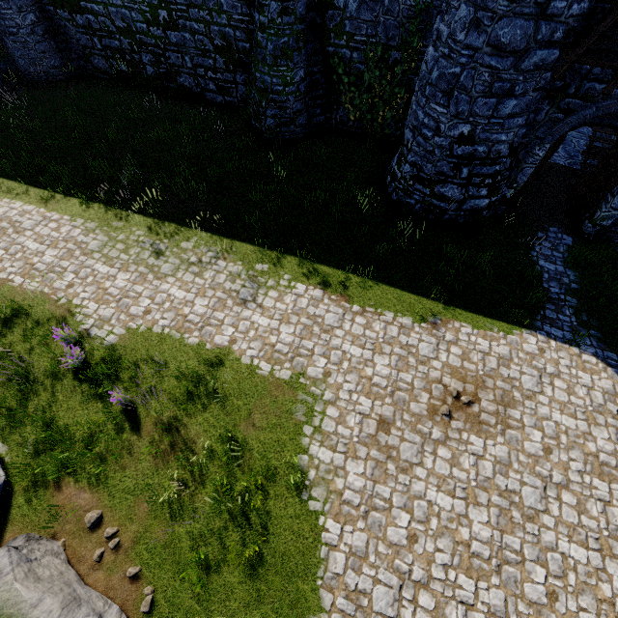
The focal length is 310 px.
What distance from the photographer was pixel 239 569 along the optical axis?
618 cm

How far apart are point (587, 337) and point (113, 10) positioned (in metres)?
22.4

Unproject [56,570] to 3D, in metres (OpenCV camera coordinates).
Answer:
(-4.73, 4.89, 5.79)

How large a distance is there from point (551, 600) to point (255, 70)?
701 inches

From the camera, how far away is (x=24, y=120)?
545 inches

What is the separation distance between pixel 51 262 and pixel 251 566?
34.4 feet

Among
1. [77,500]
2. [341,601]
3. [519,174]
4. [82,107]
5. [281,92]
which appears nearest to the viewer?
[341,601]

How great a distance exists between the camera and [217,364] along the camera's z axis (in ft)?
27.2

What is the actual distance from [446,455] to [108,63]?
22.6m

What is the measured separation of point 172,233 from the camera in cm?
1076

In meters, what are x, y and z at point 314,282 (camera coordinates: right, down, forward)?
(0.17, -0.84, 9.73)

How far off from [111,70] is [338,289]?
17.5 metres

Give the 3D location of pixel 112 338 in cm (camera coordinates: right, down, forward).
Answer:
(-548, 82, 862)

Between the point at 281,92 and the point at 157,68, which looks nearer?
the point at 281,92

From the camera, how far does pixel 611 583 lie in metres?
6.20

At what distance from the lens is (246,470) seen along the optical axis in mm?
7051

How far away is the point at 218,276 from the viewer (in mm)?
9867

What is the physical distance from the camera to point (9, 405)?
7656 mm

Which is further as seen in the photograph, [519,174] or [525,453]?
[519,174]

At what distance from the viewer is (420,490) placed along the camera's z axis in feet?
22.7

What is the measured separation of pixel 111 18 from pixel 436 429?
21.0 m

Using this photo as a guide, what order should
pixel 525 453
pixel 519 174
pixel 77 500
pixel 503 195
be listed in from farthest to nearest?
pixel 503 195, pixel 519 174, pixel 525 453, pixel 77 500

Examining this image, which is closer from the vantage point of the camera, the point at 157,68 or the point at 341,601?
the point at 341,601
